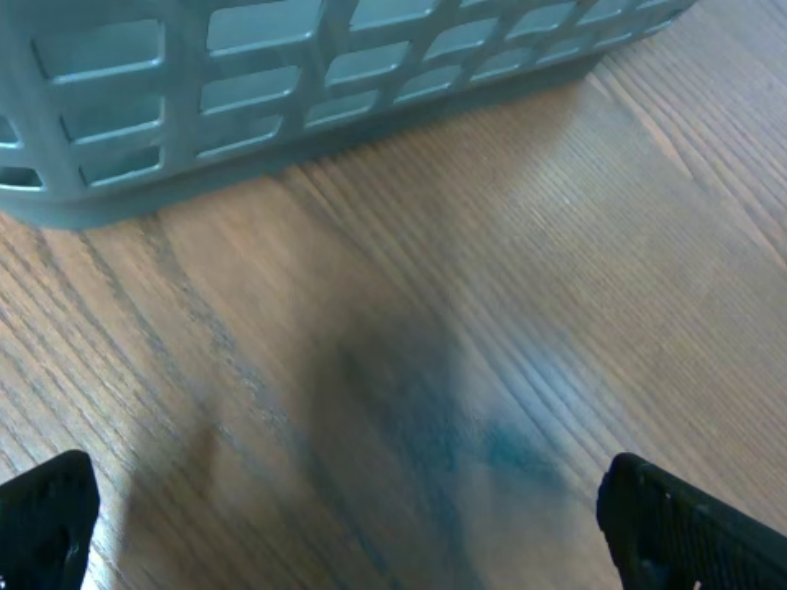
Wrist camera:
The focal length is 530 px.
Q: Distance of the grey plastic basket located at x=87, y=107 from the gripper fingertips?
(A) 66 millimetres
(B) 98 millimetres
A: B
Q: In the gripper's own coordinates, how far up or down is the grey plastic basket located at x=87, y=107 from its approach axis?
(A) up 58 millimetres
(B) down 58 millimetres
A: A
